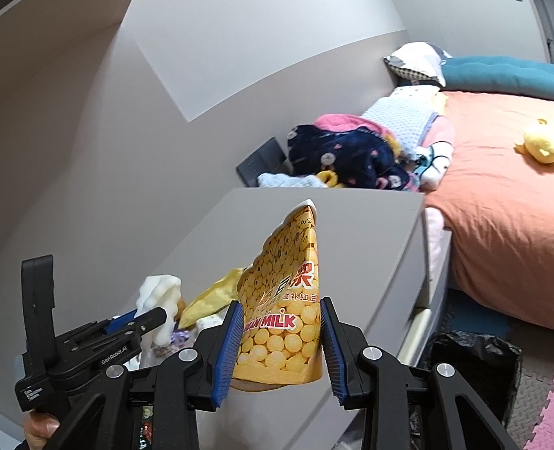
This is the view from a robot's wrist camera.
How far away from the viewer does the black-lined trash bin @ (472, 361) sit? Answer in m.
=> Roughly 0.530 metres.
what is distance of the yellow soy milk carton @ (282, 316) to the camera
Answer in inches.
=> Roughly 4.0 inches.
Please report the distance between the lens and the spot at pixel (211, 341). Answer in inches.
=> Roughly 3.3 inches.
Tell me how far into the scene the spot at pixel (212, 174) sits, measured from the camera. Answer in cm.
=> Roughly 64.0 centimetres.
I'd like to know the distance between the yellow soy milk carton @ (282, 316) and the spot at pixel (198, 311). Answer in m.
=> Roughly 0.275 metres.
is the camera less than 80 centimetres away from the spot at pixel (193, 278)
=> Yes.
